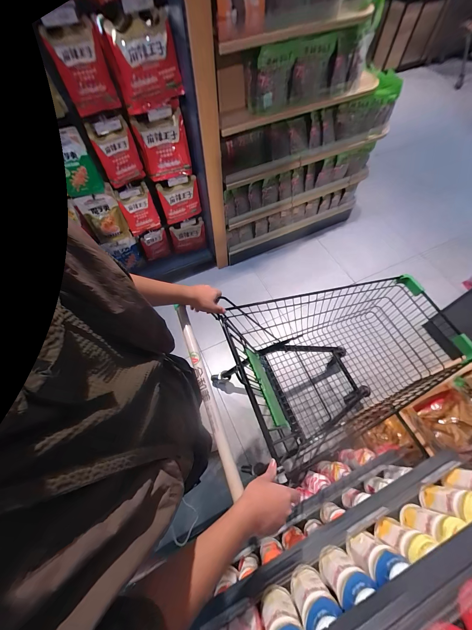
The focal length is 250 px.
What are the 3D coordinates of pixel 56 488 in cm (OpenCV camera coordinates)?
(-13.4, 12.9, 18.7)

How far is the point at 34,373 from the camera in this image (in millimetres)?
194

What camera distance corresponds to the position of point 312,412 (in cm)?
104.5

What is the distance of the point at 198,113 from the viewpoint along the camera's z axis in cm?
115.9

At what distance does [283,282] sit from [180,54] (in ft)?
4.570

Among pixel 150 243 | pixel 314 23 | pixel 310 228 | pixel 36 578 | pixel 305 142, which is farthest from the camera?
pixel 310 228

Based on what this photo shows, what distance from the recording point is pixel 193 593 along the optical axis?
0.339 meters

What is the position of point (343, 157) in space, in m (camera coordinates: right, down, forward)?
(0.712, -1.038, 1.663)

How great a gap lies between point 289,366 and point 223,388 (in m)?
0.543

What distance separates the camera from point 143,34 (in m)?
1.001

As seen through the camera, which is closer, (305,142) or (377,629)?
(377,629)

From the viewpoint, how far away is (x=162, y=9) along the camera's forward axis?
3.309 ft

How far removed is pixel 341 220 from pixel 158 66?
172.3 cm

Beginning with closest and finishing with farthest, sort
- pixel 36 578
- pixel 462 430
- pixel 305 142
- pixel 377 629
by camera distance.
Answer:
pixel 36 578 → pixel 377 629 → pixel 462 430 → pixel 305 142

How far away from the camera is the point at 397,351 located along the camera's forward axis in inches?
43.16

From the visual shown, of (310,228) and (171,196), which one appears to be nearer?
(171,196)

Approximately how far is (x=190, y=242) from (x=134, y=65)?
0.952m

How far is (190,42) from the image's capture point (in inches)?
36.73

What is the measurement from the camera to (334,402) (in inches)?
41.60

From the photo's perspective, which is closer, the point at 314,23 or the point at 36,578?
the point at 36,578

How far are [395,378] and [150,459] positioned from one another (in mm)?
1075

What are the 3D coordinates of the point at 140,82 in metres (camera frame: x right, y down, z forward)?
(-0.404, -0.980, 1.059)

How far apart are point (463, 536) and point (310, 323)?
797mm
